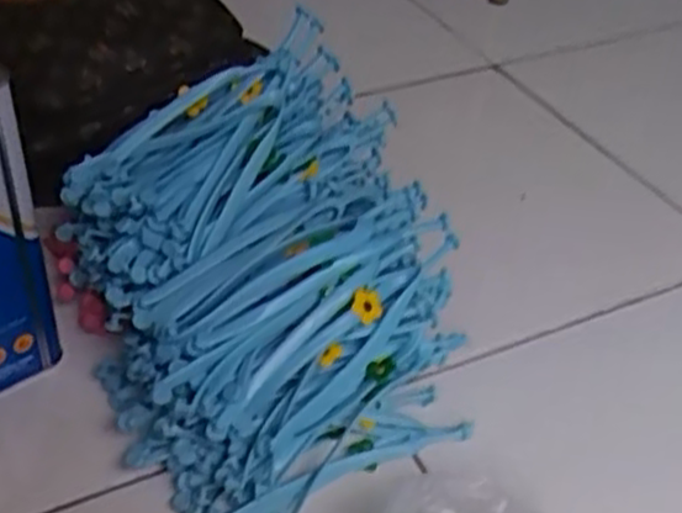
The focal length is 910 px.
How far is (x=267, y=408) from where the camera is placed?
1.962 feet

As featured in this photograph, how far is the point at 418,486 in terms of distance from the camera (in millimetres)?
566

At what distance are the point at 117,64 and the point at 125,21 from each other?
0.049 metres

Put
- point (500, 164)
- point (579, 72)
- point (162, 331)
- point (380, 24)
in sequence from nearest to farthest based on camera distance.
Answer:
point (162, 331) < point (500, 164) < point (579, 72) < point (380, 24)

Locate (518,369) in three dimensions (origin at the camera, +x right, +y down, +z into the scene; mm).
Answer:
(136, 87, 703)

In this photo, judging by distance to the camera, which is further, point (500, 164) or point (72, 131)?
point (500, 164)

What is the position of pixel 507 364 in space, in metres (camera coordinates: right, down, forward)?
(0.129, 0.084, 0.712)

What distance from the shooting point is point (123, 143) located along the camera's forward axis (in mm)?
647

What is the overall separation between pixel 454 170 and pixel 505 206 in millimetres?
66

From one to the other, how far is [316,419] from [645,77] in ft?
2.268

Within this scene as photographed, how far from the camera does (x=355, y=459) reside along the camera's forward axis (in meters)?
0.622

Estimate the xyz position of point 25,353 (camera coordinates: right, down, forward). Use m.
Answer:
(-0.228, 0.070, 0.653)

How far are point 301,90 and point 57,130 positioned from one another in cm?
20.8

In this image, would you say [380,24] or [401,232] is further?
[380,24]

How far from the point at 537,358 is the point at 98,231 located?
34.6 centimetres

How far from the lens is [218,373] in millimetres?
589

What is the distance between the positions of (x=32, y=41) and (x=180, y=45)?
0.129 metres

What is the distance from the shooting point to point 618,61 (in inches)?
42.41

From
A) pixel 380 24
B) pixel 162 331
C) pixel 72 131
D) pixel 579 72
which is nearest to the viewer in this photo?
pixel 162 331

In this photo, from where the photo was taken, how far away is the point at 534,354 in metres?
0.719

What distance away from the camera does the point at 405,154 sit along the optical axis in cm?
93.1

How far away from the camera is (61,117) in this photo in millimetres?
742

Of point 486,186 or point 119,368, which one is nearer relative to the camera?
point 119,368
